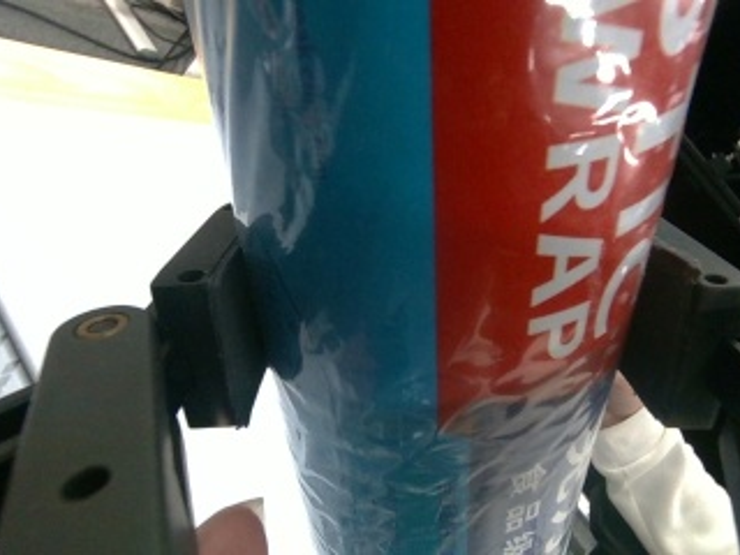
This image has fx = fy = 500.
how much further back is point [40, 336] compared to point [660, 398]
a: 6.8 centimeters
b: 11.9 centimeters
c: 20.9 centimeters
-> c
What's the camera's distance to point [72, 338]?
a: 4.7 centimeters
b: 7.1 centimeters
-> b
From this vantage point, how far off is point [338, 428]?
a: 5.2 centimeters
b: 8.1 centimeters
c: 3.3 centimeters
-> b
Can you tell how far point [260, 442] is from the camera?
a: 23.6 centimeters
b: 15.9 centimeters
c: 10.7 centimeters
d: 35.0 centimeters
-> d
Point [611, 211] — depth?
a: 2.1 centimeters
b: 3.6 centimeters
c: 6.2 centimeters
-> c
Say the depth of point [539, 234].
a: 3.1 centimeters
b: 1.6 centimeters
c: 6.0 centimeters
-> c
